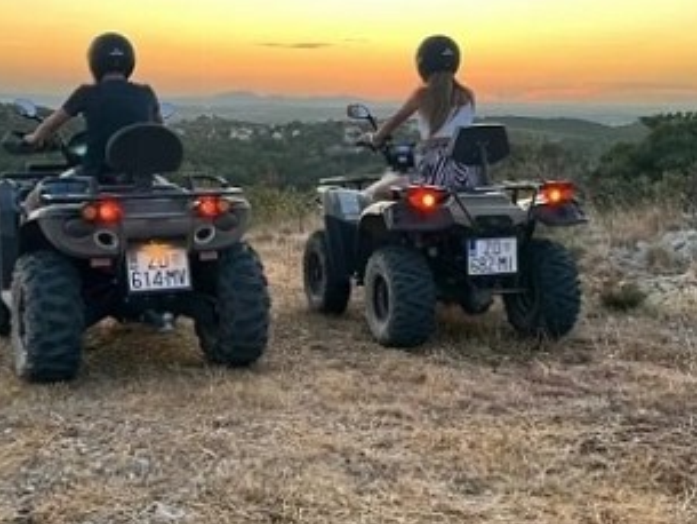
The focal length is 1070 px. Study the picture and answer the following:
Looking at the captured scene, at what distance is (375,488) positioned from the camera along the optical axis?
4.19 meters

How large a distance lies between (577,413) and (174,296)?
2327 millimetres

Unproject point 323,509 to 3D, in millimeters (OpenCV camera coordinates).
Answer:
(-95, 897, 3950)

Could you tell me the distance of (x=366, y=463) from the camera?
4518mm

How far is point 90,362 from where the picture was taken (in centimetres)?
652

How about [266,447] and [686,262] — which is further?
[686,262]

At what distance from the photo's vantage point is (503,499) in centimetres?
409

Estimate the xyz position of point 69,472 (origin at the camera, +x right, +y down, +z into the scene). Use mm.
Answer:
(-1147, 862, 4383)

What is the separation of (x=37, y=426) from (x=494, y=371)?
2.66 meters

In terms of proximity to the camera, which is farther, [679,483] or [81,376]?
[81,376]

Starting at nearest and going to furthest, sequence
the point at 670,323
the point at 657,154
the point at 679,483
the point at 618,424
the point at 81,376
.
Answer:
the point at 679,483 < the point at 618,424 < the point at 81,376 < the point at 670,323 < the point at 657,154

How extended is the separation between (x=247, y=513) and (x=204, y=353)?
108 inches

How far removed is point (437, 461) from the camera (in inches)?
179

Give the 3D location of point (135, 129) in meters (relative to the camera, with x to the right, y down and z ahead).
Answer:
(-1.24, -0.77, 6.12)

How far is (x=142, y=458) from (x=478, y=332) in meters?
3.47

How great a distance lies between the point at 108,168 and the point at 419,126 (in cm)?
229

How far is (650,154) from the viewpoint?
20.6 meters

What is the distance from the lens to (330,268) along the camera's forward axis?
8.15 metres

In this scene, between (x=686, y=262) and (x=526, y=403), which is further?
(x=686, y=262)

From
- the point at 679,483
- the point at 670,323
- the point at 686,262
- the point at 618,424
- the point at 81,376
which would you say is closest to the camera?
the point at 679,483

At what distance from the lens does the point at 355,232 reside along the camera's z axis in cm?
796

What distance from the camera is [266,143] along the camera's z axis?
29.5 m

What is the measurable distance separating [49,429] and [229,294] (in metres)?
1.46
